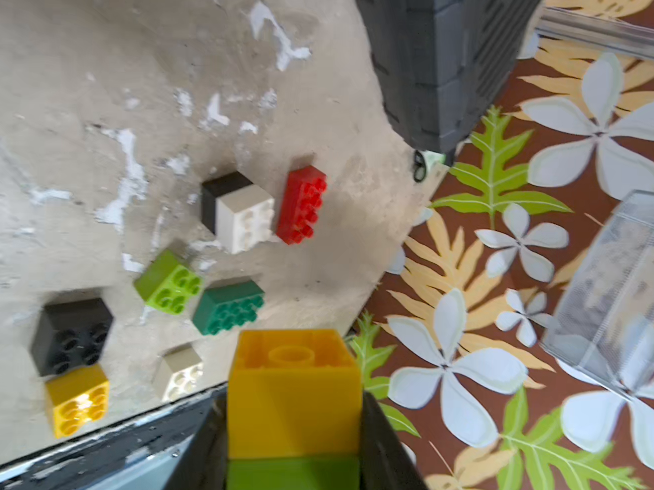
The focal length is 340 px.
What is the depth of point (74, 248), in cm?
18.1
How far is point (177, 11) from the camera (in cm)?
16.0
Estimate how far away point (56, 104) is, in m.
0.144
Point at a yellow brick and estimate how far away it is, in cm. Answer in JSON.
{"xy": [296, 374], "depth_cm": 7.9}
